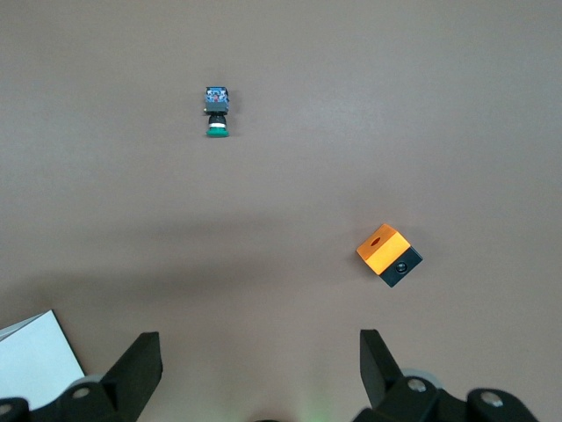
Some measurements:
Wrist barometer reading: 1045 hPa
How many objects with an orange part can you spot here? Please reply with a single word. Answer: One
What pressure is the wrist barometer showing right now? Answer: The wrist barometer is showing 1045 hPa.
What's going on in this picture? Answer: Two black gripper fingers reach in at the bottom over a plain gray surface, where a small item with a green end, an orange-and-black block and a white angular object can be seen.
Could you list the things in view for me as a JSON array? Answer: ["orange-and-black block", "small blue, black and green object", "white angular object", "black gripper fingers", "gray surface"]
The point at (284, 82) — depth? Answer: Approximately 58.0cm
